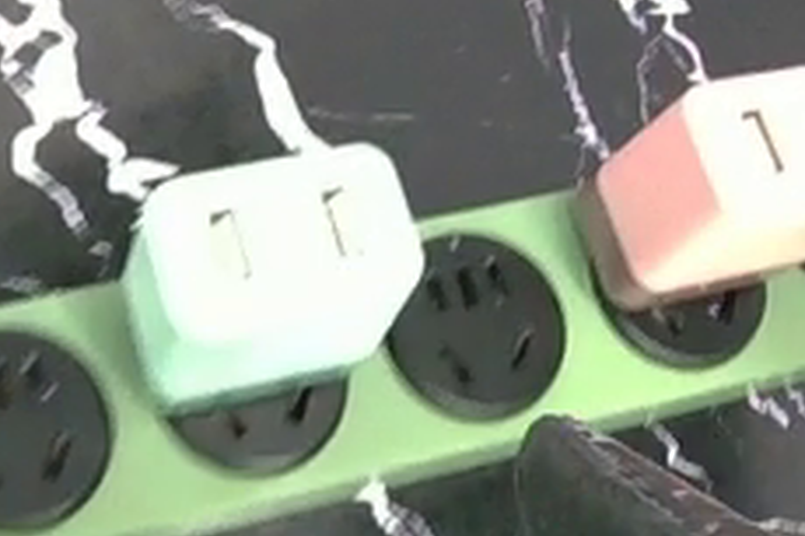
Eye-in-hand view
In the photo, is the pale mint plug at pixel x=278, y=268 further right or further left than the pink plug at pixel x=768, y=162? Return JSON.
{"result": "left"}

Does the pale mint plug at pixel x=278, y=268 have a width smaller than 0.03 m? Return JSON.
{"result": false}

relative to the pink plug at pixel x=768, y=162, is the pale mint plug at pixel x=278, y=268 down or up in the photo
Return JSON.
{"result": "down"}

